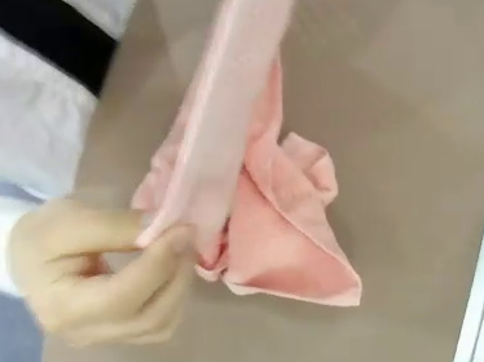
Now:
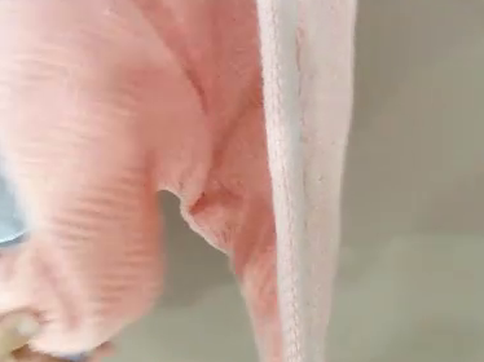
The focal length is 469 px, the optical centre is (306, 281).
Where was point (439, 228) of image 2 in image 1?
[371, 253]
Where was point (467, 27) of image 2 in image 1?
[425, 106]
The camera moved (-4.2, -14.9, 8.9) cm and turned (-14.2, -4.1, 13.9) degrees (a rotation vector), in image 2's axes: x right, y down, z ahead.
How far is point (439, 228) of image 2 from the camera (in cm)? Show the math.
In image 1: (371, 253)
Lens distortion: small
Without the rotation = (371, 253) rotated by (14.2, 4.1, -13.9) degrees = (386, 112)
Parallax in y = 112 - 228 = -116 px
Pixels from centre = 112 - 281 = -169 px
Depth = (focal length * move down - pixels from centre * move ahead) / parallax = (469 * (-14.9) - (-169) * 8.9) / (-116) = (-6988.1 - (-1504.1)) / (-116) = -5484 / (-116) = 47.3 cm
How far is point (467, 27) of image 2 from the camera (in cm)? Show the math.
In image 1: (425, 106)
Lens distortion: too large to triangulate
Depth ~ 40.7 cm
